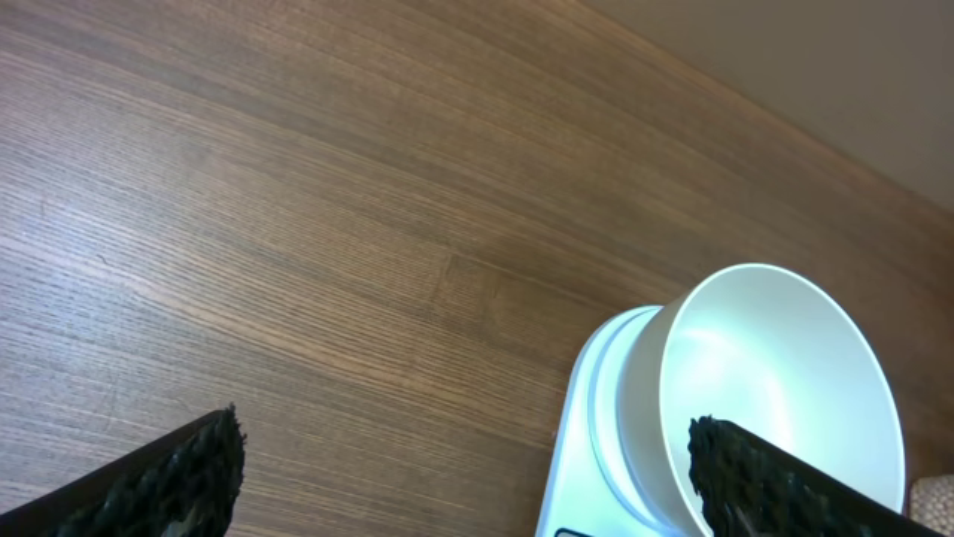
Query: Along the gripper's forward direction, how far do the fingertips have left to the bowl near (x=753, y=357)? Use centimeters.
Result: approx. 19.7 centimeters
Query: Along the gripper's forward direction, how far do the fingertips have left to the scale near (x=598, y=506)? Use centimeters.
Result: approx. 12.5 centimeters
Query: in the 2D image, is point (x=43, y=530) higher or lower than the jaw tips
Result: lower
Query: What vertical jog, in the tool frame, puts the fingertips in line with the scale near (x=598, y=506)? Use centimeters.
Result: 18.1 centimeters down
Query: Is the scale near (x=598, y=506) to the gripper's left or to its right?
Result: right
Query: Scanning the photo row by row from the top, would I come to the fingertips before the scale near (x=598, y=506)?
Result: yes
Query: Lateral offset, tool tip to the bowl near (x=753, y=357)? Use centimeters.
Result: 18.8 centimeters right
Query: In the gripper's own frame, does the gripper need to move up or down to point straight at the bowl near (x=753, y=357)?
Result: down
